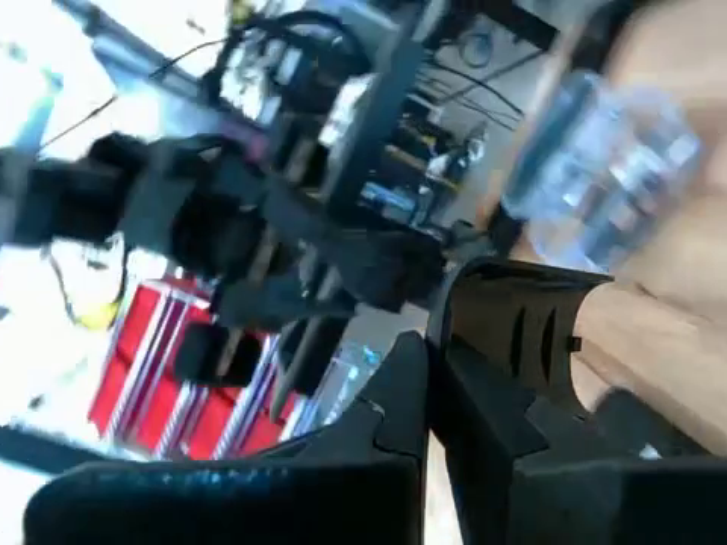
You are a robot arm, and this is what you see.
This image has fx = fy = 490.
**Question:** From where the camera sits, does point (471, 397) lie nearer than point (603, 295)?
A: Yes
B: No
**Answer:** A

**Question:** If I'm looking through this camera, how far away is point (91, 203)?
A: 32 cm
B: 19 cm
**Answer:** A

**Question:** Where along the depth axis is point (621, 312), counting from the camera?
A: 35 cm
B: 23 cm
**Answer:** A

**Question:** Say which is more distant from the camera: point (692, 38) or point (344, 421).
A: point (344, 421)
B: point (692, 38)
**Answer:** B

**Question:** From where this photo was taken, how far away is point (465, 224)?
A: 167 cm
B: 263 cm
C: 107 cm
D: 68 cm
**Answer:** D

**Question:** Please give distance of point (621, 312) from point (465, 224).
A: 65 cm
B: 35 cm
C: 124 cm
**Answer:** B

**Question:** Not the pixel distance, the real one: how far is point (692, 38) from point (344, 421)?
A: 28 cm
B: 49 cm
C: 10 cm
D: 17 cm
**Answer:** B

